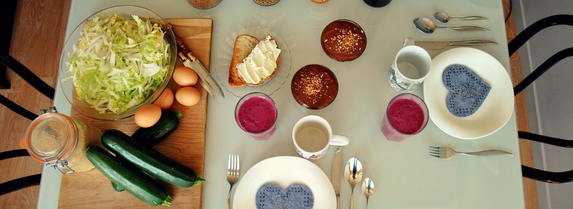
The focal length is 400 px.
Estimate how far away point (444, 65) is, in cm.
93.9
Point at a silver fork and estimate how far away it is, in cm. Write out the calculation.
Pixel: (452, 152)
Edge pixels: (430, 151), (513, 154)
Size in pixels = √((513 − 430)² + (154 − 151)²) = 83 px
Actual size ≈ 18.7 cm
Distance = focal length × actual size / size in pixels = 400 × 18.7 / 83 = 90.1 cm
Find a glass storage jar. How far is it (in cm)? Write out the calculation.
Pixel: (61, 141)
Edge pixels: (25, 132), (100, 146)
Size in pixels = √((100 − 25)² + (146 − 132)²) = 76 px
Actual size ≈ 14.9 cm
Distance = focal length × actual size / size in pixels = 400 × 14.9 / 76 = 78.4 cm
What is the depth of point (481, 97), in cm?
92.5
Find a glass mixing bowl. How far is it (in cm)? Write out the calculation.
Pixel: (74, 41)
Edge pixels: (67, 100), (165, 21)
Size in pixels = √((165 − 67)² + (100 − 21)²) = 126 px
Actual size ≈ 29.3 cm
Distance = focal length × actual size / size in pixels = 400 × 29.3 / 126 = 93.0 cm
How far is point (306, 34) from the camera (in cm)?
99.3
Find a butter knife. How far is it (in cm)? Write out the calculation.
Pixel: (452, 43)
Edge pixels: (414, 43), (496, 43)
Size in pixels = 496 − 414 = 82 px
Actual size ≈ 19.8 cm
Distance = focal length × actual size / size in pixels = 400 × 19.8 / 82 = 96.6 cm
